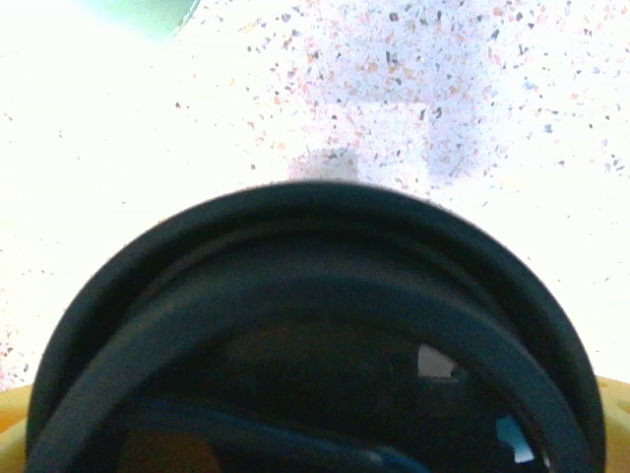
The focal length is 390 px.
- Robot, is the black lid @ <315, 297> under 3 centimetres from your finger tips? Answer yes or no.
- no
